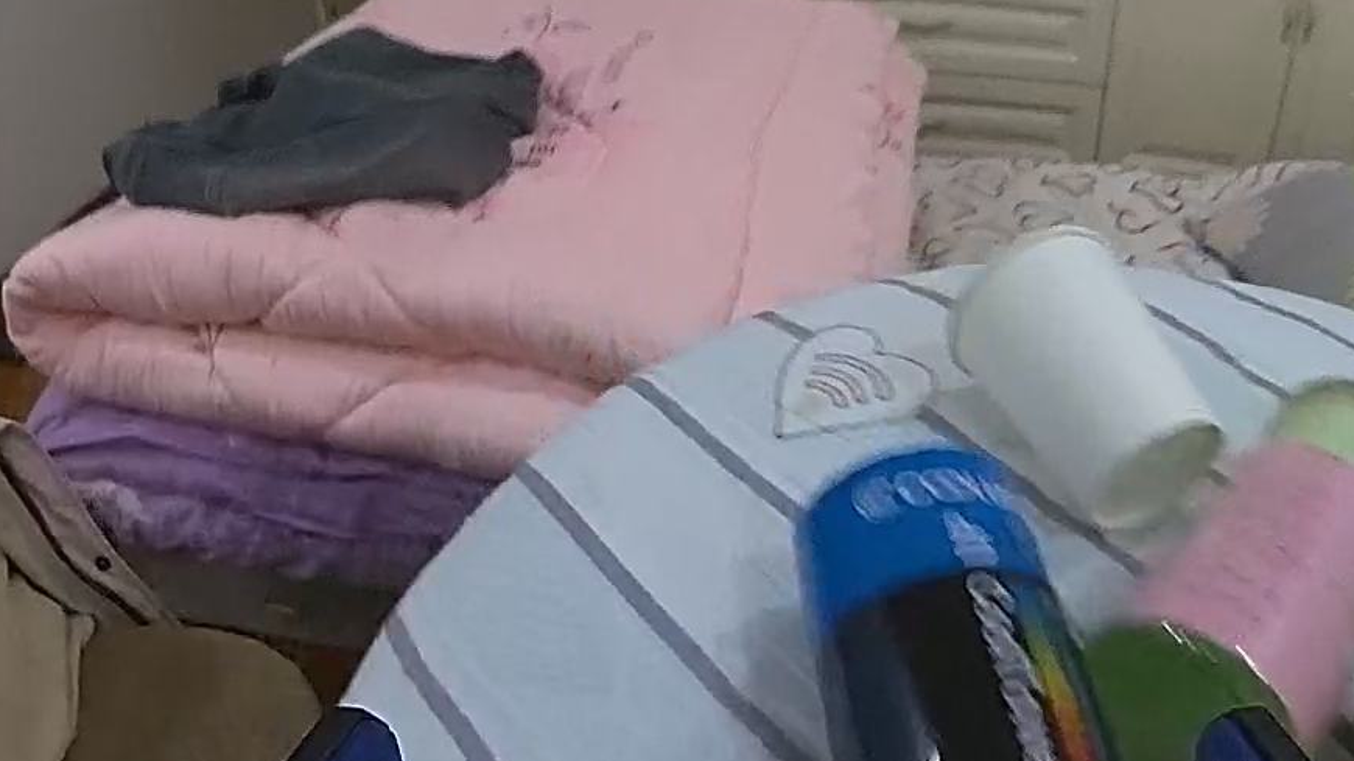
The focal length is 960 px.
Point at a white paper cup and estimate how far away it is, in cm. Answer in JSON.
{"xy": [1059, 338], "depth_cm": 29.9}
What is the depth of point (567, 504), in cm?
31.8
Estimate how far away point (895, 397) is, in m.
0.36
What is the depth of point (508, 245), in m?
0.78
